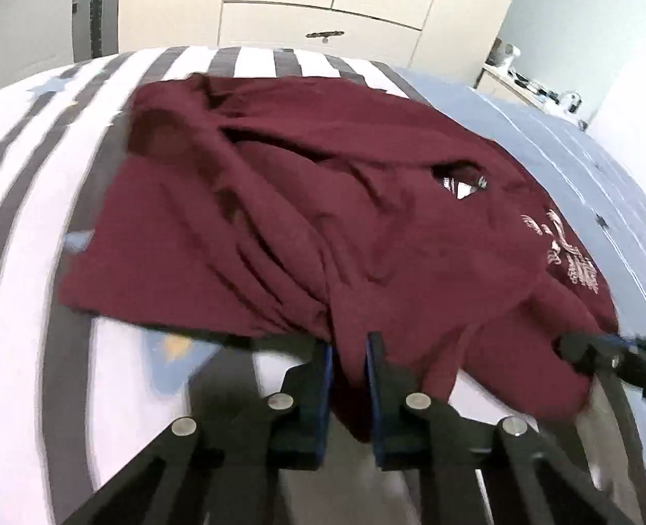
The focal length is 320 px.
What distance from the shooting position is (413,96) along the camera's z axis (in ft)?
1.431

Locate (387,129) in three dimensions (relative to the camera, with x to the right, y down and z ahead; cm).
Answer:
(6.3, -13.1, 28.7)

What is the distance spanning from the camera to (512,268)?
21.0cm

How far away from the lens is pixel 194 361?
0.158m

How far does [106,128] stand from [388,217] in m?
0.305

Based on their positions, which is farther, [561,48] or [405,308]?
[561,48]

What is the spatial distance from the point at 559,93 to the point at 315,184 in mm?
1642

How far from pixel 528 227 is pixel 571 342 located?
4.74 inches

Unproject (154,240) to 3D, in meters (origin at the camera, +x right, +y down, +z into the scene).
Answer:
(-0.112, -0.014, 0.186)

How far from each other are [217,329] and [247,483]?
117mm

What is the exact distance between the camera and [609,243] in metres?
0.328

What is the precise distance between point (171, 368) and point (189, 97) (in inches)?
8.74

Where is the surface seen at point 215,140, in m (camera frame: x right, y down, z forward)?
(-0.081, -0.088, 0.210)

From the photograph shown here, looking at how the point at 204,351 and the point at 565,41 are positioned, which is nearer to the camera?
the point at 204,351

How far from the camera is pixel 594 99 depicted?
0.861m

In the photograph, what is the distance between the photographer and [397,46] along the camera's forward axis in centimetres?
98.4

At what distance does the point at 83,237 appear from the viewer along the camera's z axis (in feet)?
0.598

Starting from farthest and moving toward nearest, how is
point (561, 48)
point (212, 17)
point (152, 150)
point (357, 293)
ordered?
point (561, 48), point (212, 17), point (152, 150), point (357, 293)

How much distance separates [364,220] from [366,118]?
0.469 ft

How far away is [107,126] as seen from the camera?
0.839 ft

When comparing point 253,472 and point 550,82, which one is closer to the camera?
point 253,472

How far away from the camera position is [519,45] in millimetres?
1237

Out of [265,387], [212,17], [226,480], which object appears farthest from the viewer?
[212,17]
